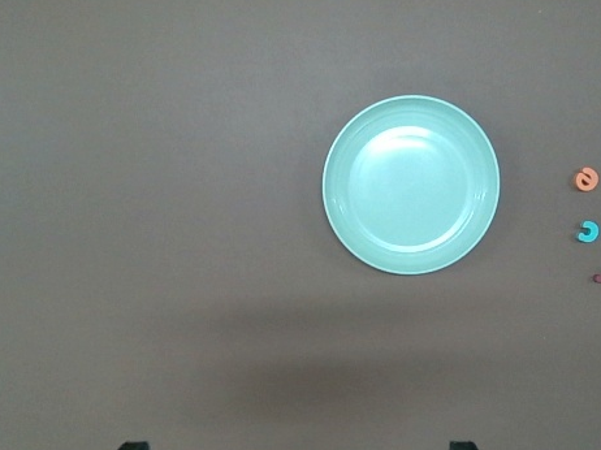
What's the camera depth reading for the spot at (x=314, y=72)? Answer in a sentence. In camera coordinates, the spot at (x=314, y=72) has a depth of 22.8 inches.
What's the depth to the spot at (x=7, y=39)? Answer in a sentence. The spot at (x=7, y=39) appears at a camera distance of 23.7 inches.
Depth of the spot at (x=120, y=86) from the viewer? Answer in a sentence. The z-distance from the camera to the spot at (x=120, y=86) is 23.5 inches.
